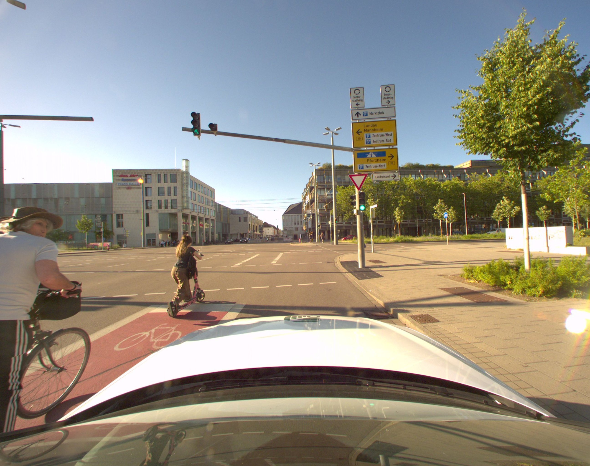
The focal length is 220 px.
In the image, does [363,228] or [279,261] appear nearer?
[279,261]

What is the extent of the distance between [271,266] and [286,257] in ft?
13.4

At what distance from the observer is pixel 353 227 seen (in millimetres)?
65972

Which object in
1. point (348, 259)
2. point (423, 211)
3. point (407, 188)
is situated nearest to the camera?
point (348, 259)

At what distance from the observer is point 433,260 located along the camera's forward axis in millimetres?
10602

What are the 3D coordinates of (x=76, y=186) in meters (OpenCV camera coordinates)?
(-59.10, -11.84, 58.55)

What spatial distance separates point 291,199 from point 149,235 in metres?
47.7

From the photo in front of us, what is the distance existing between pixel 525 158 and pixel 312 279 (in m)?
6.70

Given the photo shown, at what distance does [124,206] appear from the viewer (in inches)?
2329

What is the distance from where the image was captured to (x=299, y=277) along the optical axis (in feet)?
25.8

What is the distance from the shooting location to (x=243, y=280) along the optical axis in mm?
7450

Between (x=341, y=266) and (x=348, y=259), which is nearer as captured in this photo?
(x=341, y=266)

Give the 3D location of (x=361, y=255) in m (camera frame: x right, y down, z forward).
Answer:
(4.19, 1.56, 14.83)

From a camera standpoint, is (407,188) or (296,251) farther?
(407,188)

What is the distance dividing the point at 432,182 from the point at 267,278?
64519 millimetres

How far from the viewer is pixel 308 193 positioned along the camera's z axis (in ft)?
249

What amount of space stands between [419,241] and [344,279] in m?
25.3

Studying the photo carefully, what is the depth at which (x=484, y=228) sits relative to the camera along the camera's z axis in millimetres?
69256

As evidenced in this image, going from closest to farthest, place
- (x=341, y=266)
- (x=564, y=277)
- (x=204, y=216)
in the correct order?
1. (x=564, y=277)
2. (x=341, y=266)
3. (x=204, y=216)

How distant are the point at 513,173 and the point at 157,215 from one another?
69.7 meters

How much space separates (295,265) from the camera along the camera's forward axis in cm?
1076

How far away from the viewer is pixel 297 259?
13278mm

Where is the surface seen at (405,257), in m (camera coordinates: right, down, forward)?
(6.10, 1.43, 12.66)
